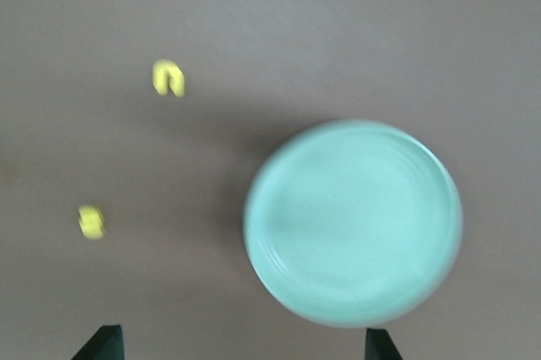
which way to nudge the arm for the green plate seen at (353, 221), left or right right
how far away is the green plate seen at (353, 221) from the camera in this shot 399 mm
